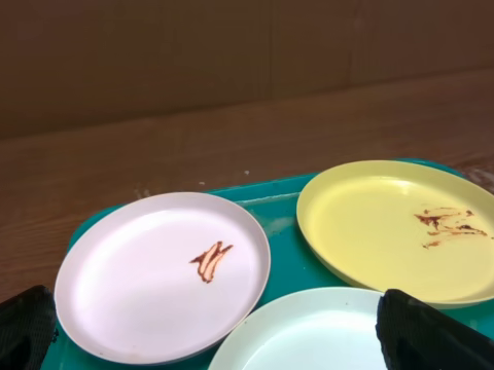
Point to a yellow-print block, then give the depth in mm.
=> The camera can't see the yellow-print block from here.
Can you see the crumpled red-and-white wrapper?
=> no
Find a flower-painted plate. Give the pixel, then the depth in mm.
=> I don't see a flower-painted plate.
